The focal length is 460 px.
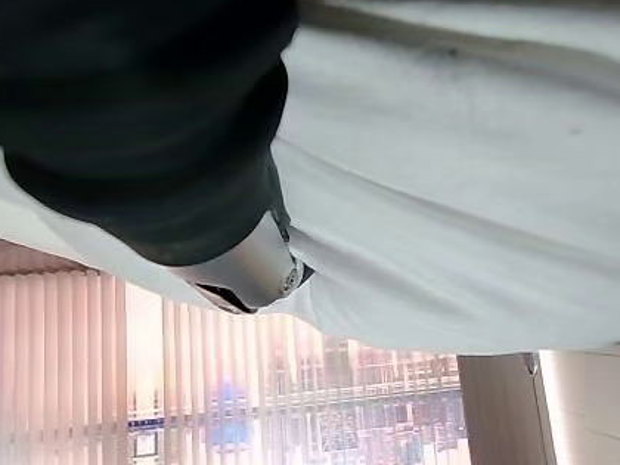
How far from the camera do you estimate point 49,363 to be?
1.621 m

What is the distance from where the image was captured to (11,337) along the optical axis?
165.7 cm

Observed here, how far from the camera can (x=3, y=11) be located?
0.116 meters

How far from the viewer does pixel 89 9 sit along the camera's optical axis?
114mm

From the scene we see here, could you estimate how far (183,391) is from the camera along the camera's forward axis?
1589mm

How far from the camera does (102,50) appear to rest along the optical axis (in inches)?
4.58

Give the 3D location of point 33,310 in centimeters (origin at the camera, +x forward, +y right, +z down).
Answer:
(169.7, -98.4, 28.2)

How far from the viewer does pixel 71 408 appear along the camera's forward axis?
1564 millimetres

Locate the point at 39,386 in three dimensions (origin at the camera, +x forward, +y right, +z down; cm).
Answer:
(159.2, -91.4, 52.1)

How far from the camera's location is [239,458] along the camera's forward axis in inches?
59.33

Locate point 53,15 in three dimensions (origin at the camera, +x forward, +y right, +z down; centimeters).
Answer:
(11.5, -5.9, -5.0)

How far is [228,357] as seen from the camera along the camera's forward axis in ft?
5.371
